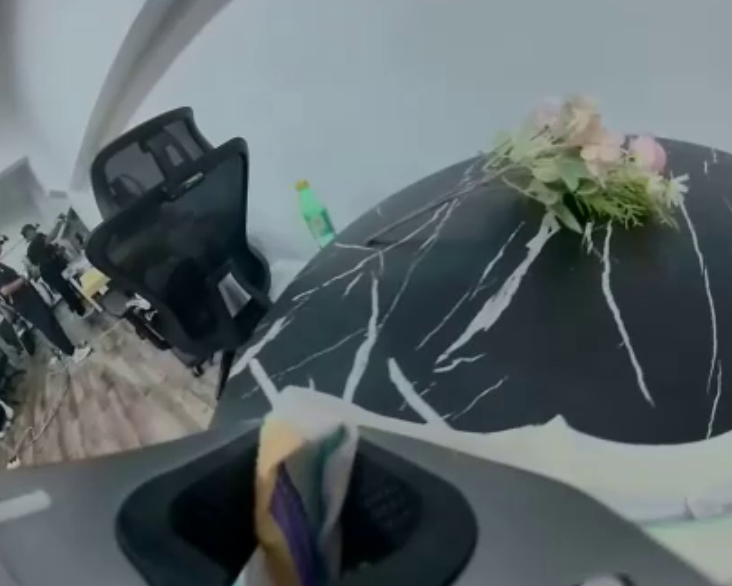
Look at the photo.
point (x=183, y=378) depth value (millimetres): 1283
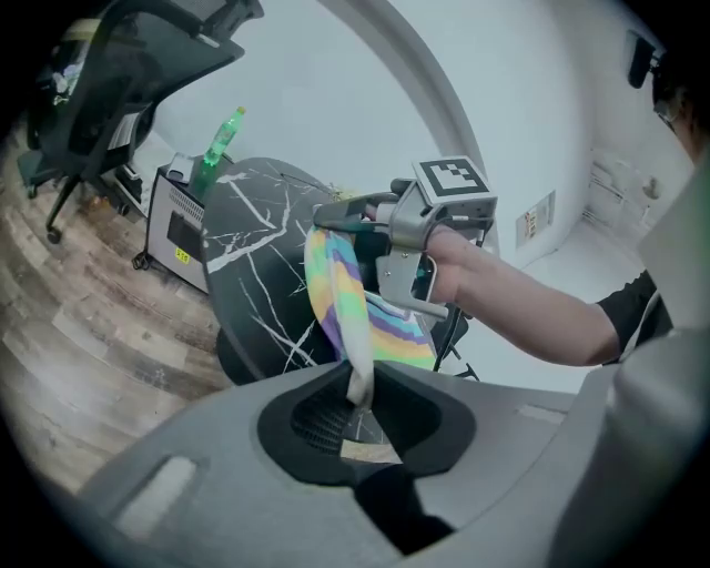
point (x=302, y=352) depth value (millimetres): 157
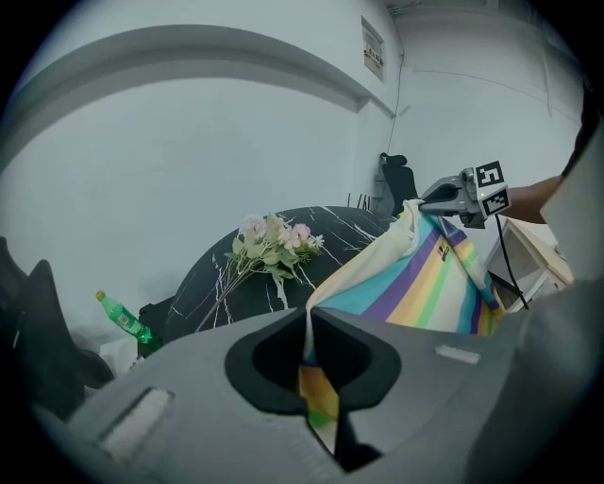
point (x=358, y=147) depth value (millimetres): 1133
